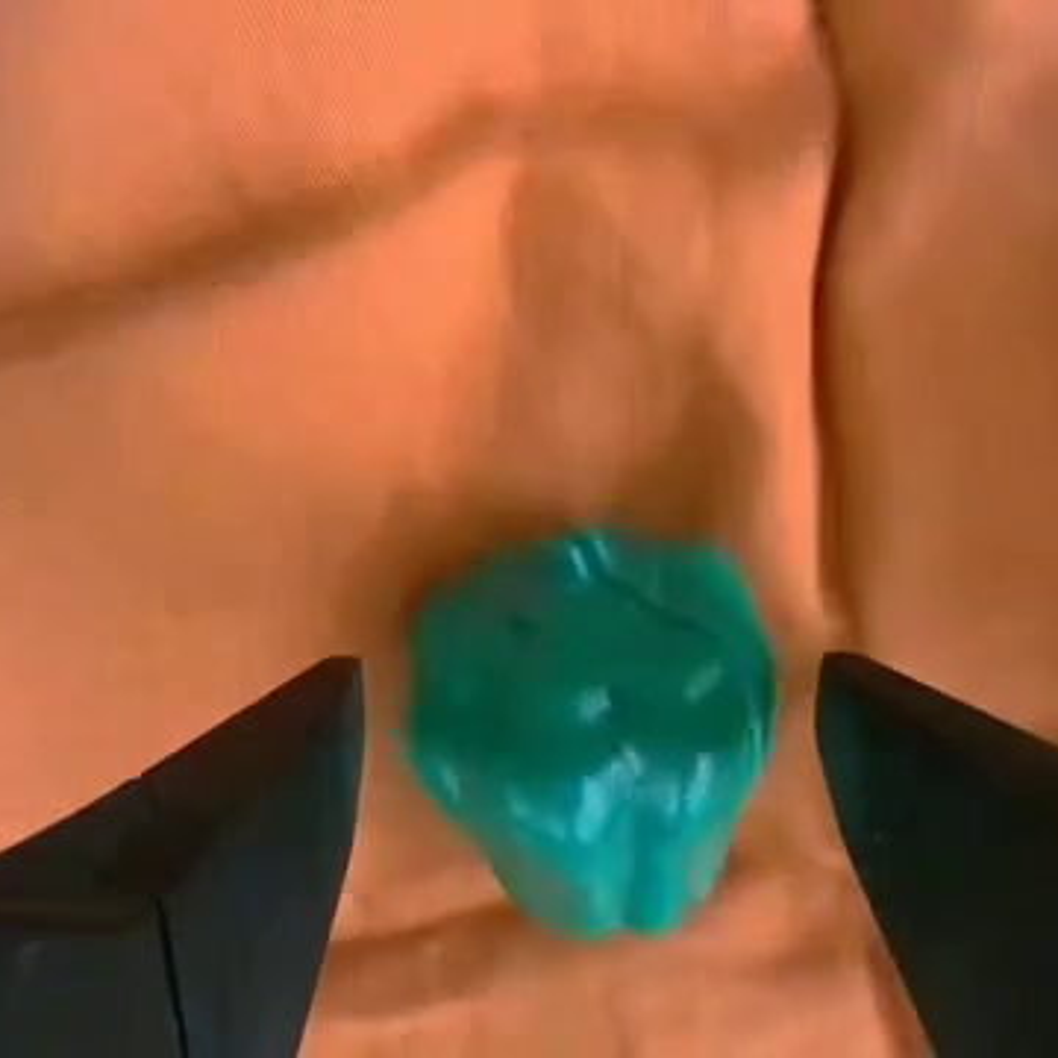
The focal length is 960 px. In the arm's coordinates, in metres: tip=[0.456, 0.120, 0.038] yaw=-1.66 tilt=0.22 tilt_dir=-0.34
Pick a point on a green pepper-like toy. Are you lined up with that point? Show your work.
Green pepper-like toy: at (589, 721)
Where the gripper would land: (607, 691)
Error right in the image ≈ -0.003 m
Error up in the image ≈ -0.003 m
Image right, in the arm's axes = (cos(yaw), sin(yaw)) = (cos(-1.66), sin(-1.66)) = (-0.089, -0.996)
Image up, in the arm's axes = (-sin(yaw), cos(yaw)) = (0.996, -0.089)
Move = error right * image right + error up * image up = -0.003 * (-0.089, -0.996) + (-0.003) * (0.996, -0.089) = (-0.003, 0.003) m
Goal = tip + move = (0.456, 0.120) + (-0.003, 0.003) = (0.453, 0.123) m
Distance to move = sqrt((-0.003)^2 + 0.003^2) = 0.004 m
Lined up (within 0.02 m)? 0.004 < 0.02, so yes
